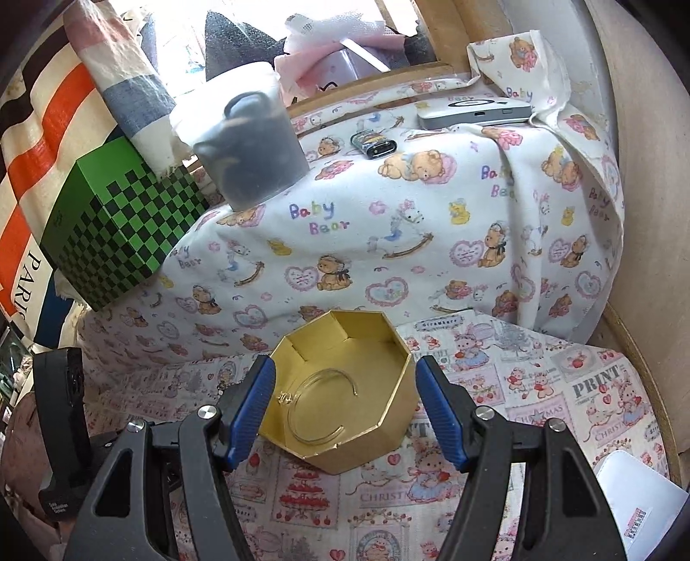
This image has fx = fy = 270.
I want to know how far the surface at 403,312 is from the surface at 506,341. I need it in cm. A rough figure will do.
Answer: 10 cm
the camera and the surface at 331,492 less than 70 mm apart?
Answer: no
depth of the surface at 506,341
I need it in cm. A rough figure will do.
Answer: 19 cm
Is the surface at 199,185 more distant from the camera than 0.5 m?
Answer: no
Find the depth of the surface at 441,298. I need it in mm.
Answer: 222 mm
